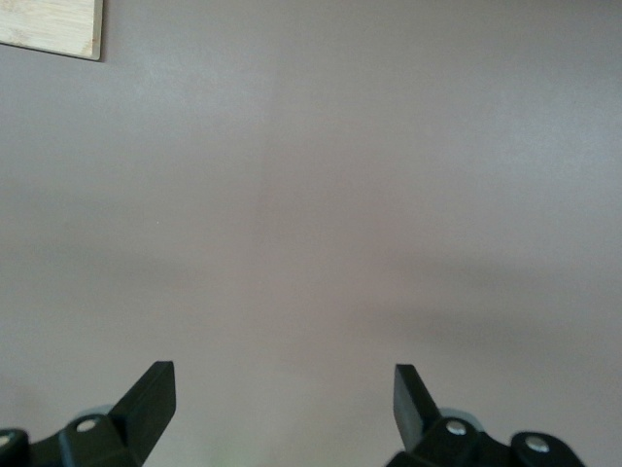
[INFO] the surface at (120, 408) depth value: 4.6 inches
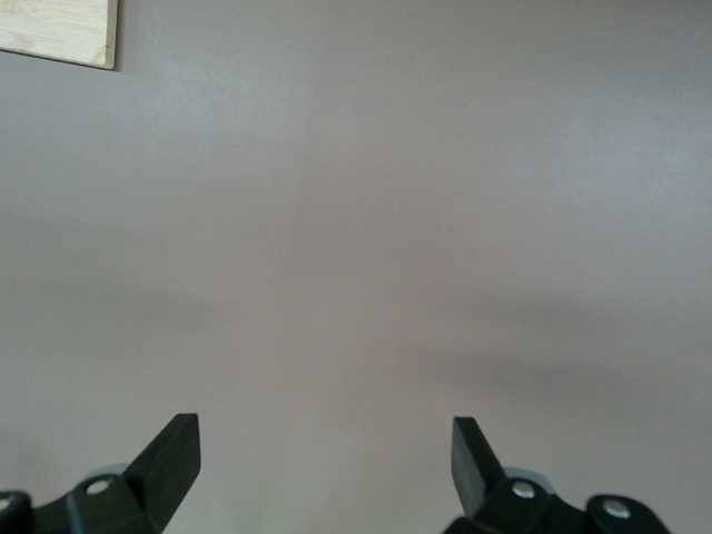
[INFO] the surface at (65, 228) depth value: 21.2 inches
